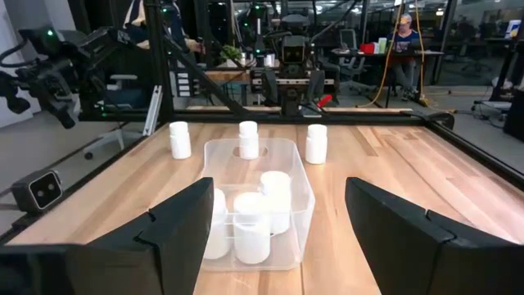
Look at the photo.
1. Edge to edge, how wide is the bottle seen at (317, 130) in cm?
I'd put it at 3.8 cm.
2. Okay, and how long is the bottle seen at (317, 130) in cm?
Maybe 7.5 cm.
